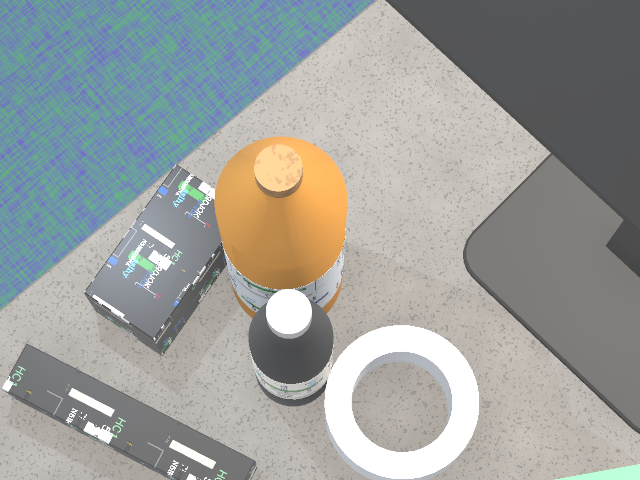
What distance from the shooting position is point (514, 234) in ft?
4.481

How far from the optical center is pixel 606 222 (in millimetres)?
1368

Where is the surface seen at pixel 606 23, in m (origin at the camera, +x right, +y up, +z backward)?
(0.166, 0.126, -1.007)

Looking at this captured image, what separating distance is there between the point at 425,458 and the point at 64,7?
3.385 ft

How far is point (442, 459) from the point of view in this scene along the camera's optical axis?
1287 millimetres

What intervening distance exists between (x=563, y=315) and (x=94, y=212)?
857 millimetres

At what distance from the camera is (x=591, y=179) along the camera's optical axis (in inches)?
48.65

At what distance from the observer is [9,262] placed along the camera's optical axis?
2055 millimetres

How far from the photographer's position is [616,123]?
1.115 m

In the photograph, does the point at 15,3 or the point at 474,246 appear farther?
the point at 15,3

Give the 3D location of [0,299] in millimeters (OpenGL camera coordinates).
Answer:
(-377, -70, -2044)

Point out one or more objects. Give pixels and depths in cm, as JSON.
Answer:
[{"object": "bottle", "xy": [291, 348], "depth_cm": 117.1}]

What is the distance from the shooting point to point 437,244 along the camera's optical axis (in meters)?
1.374

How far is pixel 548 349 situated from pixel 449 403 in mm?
92

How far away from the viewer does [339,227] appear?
1.136 m

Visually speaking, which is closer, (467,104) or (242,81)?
(467,104)

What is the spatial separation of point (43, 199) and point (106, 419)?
2.689 ft

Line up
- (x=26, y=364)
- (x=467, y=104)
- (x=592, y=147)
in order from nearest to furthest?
(x=592, y=147) < (x=26, y=364) < (x=467, y=104)
